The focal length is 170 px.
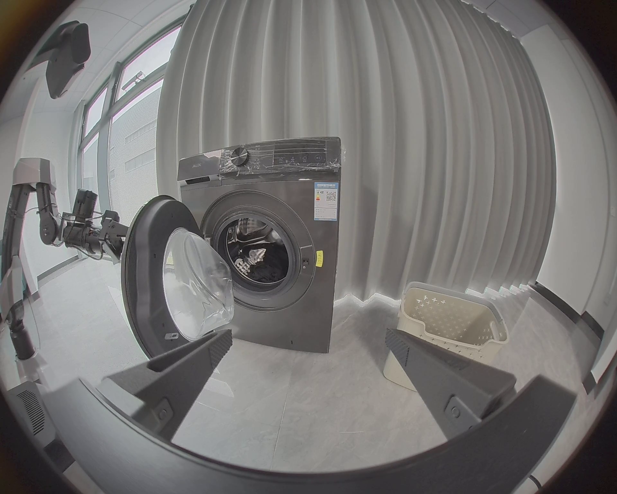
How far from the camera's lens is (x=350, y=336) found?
772 mm

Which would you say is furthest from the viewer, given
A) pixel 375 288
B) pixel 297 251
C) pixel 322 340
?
pixel 375 288

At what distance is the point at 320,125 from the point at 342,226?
1.870 feet

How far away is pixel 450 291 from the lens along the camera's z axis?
517 mm

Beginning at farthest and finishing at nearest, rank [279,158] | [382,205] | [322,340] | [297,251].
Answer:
1. [382,205]
2. [322,340]
3. [297,251]
4. [279,158]

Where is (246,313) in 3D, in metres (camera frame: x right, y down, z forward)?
(-0.263, 0.281, 0.654)

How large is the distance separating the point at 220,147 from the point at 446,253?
1549 mm

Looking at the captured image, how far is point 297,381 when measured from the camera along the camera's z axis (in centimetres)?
54.7

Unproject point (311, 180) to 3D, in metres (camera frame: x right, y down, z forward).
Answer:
(0.009, -0.183, 0.446)

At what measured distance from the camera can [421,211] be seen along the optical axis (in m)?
0.83

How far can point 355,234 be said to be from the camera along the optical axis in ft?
3.11

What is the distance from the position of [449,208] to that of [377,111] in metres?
0.68

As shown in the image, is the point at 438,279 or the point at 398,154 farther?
the point at 438,279

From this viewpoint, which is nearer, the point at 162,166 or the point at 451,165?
the point at 451,165

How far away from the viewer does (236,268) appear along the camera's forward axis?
26.64 inches

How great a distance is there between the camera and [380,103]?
643 millimetres

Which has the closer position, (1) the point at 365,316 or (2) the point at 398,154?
(2) the point at 398,154

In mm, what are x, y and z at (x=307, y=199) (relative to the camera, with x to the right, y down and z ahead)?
(-2, -133, 466)

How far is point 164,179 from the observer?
2.962 ft

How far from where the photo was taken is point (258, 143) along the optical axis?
43.6 cm

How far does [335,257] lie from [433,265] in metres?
0.80

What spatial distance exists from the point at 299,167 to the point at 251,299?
0.51 m

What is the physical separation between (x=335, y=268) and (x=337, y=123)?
74.5 centimetres
